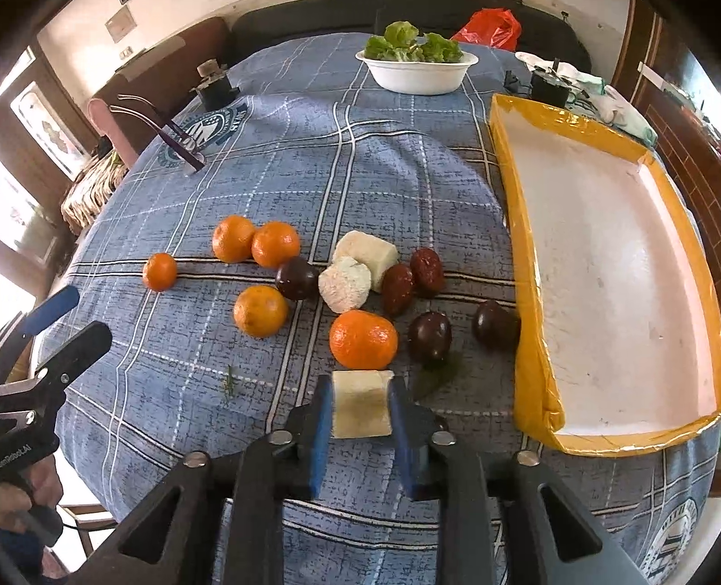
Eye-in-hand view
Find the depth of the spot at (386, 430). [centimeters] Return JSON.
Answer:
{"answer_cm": 12.8}
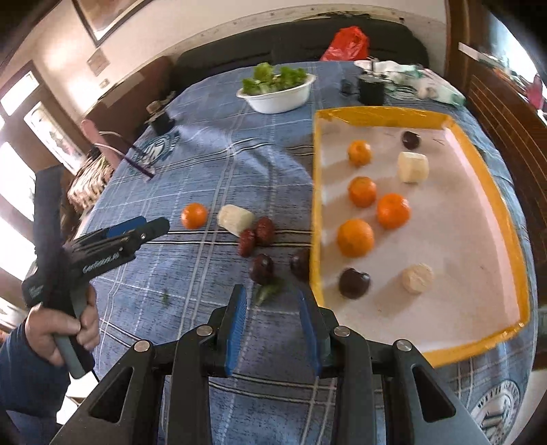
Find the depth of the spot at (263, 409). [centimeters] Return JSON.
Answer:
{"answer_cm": 14.5}
